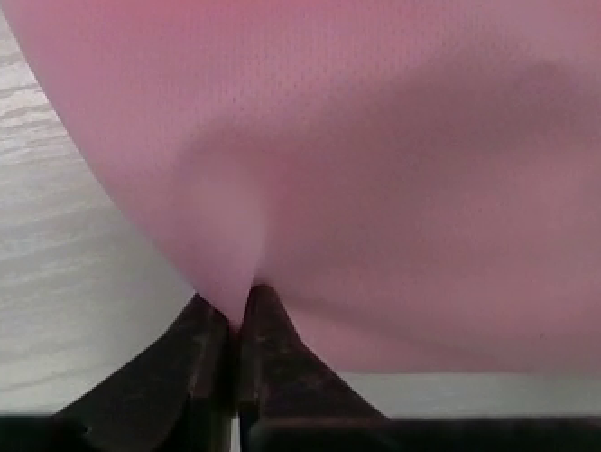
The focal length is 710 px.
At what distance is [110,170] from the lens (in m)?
0.140

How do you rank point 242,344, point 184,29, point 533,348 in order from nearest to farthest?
point 242,344 < point 184,29 < point 533,348

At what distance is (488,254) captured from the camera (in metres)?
0.151

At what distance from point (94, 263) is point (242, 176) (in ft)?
0.124

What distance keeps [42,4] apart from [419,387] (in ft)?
0.381

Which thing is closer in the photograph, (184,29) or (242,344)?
(242,344)

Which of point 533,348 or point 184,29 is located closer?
point 184,29

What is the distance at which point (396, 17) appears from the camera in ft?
0.446

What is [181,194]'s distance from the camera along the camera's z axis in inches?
5.54

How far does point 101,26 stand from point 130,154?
0.025 m

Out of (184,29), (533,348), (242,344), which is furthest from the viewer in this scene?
(533,348)

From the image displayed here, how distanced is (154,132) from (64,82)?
0.021m

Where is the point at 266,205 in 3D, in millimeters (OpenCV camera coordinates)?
(-7, -4, 144)

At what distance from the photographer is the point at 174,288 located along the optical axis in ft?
0.500

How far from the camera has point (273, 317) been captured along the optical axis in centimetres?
11.8

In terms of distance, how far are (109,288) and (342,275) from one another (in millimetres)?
50

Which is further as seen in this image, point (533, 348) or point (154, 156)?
point (533, 348)

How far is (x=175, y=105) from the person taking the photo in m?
0.136

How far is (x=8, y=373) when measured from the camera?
0.500 feet

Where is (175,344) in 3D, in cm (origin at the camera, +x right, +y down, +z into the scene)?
(-1.9, 1.8, 10.5)

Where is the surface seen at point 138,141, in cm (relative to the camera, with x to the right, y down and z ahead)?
(-3.2, -1.7, 13.8)

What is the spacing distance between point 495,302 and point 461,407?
1.18 inches

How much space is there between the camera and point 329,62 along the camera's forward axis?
0.136m
